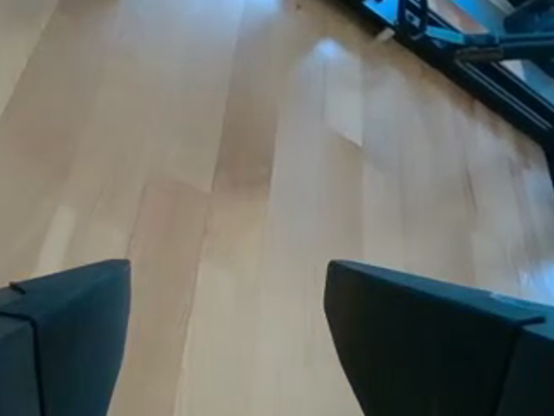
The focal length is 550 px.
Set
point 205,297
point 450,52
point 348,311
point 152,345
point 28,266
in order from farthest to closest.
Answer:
point 450,52 → point 205,297 → point 152,345 → point 28,266 → point 348,311

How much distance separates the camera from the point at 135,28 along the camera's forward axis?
0.40 meters

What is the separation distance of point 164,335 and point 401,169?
325mm

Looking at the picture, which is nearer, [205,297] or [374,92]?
[205,297]

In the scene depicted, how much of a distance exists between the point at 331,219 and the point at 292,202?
1.59 inches

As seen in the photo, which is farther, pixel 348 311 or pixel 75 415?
pixel 348 311

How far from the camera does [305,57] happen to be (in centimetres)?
53.1

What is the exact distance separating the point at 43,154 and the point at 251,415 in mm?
192

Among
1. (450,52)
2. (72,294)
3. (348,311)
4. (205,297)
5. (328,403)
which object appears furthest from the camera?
(450,52)

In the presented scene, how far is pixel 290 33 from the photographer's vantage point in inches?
20.90

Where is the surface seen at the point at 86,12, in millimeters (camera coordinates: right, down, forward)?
(-134, -138, 368)

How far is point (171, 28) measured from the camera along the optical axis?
1.382 feet

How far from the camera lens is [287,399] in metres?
0.34

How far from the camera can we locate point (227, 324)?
1.111 feet

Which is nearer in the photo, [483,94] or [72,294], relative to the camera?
[72,294]

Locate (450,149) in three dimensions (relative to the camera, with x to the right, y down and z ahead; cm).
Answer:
(18.6, -6.5, 64.3)

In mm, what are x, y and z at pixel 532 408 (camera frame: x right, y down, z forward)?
(28, 22, 67)

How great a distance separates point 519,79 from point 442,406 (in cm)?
74.6

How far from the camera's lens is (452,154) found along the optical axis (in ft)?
2.10

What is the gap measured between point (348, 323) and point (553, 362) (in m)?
0.04

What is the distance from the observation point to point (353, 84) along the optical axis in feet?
1.86

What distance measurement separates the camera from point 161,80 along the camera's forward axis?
1.281 feet

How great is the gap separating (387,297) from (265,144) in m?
0.35
